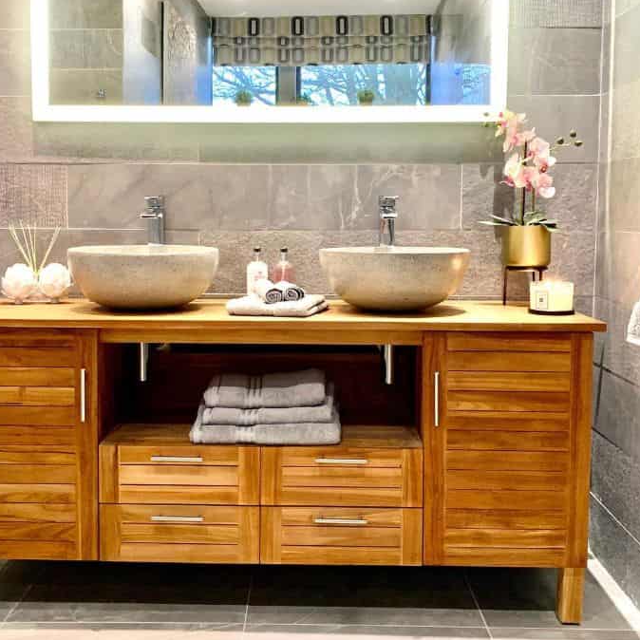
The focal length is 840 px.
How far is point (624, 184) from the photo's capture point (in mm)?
2448

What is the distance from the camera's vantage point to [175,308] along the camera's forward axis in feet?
7.60

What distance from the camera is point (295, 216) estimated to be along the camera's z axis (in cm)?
268

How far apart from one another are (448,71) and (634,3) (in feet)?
1.82

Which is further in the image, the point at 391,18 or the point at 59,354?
the point at 391,18

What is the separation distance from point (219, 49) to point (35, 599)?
171cm

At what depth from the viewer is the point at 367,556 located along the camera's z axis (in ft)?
7.34

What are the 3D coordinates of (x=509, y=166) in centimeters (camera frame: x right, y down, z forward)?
(56, -46, 250)

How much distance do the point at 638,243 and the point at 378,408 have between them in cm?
92

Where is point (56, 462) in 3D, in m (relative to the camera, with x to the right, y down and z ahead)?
(-0.69, 0.37, 2.21)

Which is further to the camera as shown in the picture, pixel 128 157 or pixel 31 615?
pixel 128 157

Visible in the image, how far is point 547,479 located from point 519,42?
52.7 inches

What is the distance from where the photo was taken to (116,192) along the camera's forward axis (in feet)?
8.78

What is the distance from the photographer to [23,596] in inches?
93.6

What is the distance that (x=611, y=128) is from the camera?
256cm

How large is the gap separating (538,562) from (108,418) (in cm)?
121

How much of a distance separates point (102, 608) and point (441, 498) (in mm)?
967

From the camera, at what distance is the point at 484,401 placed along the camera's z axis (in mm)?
2190

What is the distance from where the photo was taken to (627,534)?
2.40 meters

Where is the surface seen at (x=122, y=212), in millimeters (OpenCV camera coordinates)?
(-633, -346, 2682)
